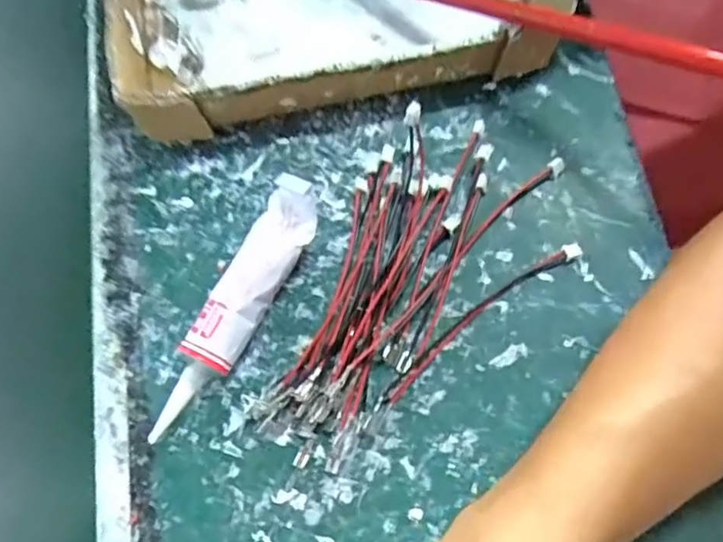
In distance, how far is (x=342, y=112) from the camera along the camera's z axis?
33.5cm

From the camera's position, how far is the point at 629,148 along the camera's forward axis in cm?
31.4

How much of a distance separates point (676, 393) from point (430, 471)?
11.2 cm

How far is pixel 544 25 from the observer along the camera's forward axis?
0.29 metres

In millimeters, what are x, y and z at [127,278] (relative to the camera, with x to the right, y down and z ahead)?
(-119, 4, 317)

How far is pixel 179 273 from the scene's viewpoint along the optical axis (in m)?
0.31

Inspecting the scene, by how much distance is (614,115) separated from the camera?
1.052ft

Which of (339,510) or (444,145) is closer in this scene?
(339,510)

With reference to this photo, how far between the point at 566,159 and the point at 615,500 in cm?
17.3

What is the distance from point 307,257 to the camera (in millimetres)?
310

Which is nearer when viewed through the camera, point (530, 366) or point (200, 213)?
point (530, 366)

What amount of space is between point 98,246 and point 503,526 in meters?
0.24

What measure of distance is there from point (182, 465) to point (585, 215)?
228mm

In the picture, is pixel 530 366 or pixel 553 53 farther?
pixel 553 53

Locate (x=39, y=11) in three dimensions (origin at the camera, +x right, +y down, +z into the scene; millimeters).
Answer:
(-285, -230, 554)

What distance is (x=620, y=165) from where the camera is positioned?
31.3 cm

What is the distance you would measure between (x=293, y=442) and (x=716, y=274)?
0.19 meters

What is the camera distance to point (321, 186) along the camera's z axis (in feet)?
1.06

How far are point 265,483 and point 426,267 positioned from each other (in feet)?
0.41

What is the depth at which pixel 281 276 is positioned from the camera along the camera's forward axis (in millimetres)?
290

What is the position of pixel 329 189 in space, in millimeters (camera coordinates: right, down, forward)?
(-16, -42, 321)
